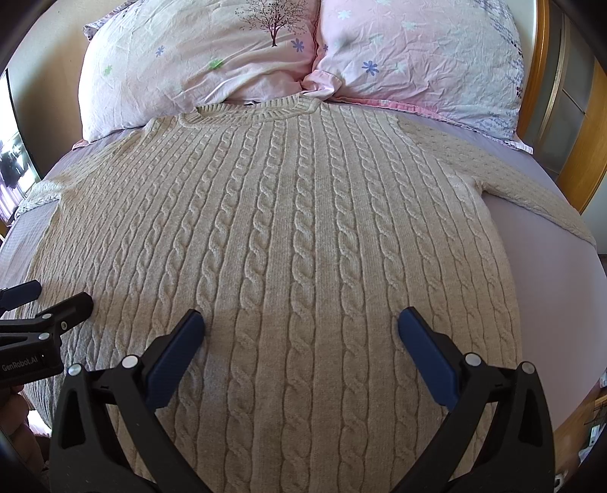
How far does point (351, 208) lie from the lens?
0.17 m

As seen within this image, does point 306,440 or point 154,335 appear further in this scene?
point 154,335

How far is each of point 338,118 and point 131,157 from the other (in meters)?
0.28

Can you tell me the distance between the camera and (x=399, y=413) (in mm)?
85

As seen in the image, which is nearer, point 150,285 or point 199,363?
point 199,363

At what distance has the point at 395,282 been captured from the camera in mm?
129

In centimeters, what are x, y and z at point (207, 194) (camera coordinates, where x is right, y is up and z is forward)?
(-7.8, 4.4, 17.8)

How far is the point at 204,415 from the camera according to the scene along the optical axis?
8.5 cm

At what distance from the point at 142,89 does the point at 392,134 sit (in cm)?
40.3

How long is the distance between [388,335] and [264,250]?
3.48 inches

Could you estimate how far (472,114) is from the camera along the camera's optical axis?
279mm

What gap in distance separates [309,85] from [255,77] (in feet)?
0.29

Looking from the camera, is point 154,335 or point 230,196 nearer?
point 154,335

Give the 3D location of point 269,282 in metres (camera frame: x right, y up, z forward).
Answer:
(-0.019, -0.020, 0.131)

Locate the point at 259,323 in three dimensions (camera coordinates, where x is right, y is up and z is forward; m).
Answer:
(-0.023, -0.040, 0.116)

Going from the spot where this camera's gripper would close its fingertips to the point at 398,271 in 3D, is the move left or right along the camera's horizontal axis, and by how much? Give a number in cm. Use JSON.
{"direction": "right", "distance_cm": 5.8}

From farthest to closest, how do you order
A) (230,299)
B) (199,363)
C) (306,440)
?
1. (230,299)
2. (199,363)
3. (306,440)

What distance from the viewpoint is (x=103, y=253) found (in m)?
0.14

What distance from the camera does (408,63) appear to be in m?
0.24

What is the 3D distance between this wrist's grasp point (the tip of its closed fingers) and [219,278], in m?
0.05

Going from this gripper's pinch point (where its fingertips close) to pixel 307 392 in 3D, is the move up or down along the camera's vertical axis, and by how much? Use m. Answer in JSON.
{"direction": "down", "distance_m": 0.032}

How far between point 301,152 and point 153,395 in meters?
0.22

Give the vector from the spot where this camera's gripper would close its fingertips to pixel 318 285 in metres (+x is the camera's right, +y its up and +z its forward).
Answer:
(0.008, 0.015, 0.000)

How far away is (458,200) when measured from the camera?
0.18 metres

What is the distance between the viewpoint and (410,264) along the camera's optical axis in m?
0.14

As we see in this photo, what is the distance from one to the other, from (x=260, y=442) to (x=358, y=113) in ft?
1.13

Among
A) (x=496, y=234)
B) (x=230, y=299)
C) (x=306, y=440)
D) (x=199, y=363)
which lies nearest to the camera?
(x=306, y=440)
